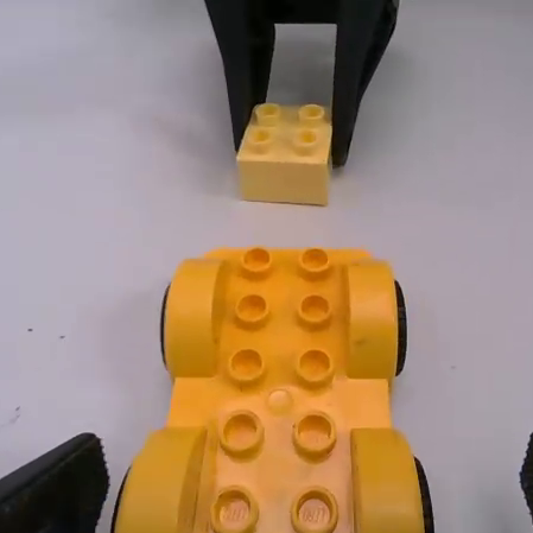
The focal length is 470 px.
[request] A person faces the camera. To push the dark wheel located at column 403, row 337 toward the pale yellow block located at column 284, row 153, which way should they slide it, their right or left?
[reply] right
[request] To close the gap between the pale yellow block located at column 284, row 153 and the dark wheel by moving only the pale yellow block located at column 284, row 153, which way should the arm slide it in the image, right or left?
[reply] right
